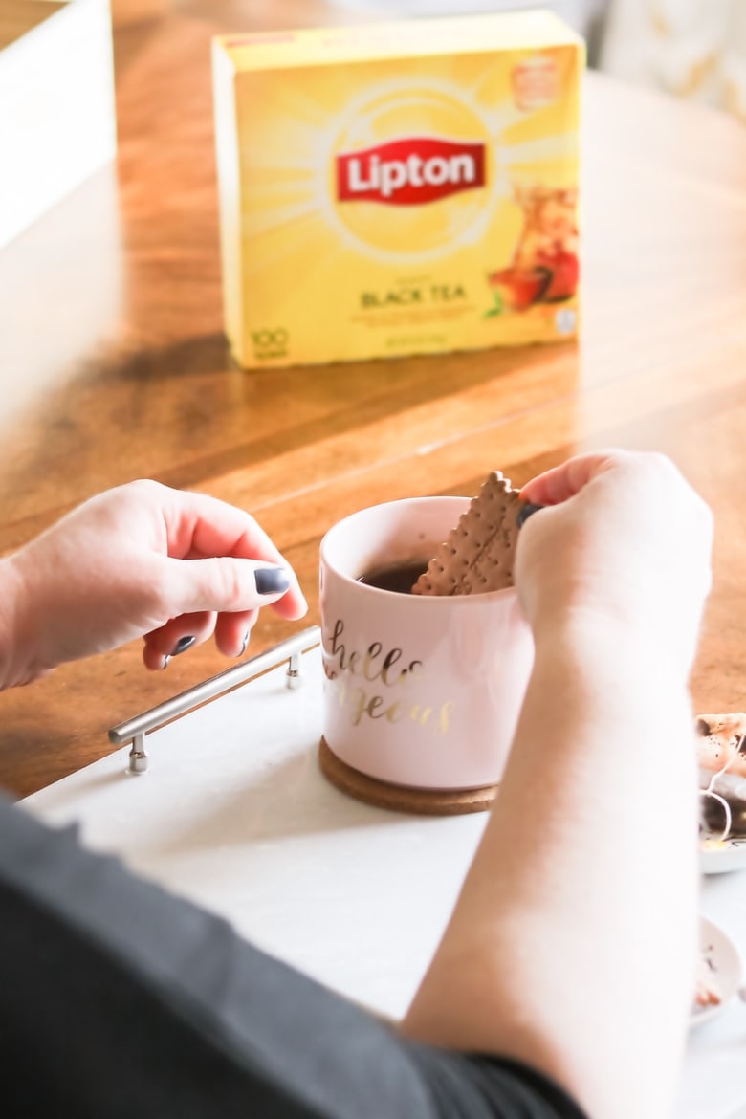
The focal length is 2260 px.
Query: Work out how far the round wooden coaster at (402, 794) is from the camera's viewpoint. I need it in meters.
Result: 0.960 m.
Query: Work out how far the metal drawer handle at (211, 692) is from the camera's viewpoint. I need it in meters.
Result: 1.046 m.
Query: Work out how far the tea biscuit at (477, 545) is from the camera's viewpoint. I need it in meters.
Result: 0.950 m.
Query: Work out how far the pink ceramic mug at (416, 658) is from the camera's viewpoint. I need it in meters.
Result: 0.928 m.
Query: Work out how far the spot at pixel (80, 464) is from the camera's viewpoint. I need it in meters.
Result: 1.390 m.
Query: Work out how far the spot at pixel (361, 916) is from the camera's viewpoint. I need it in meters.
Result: 0.903 m.
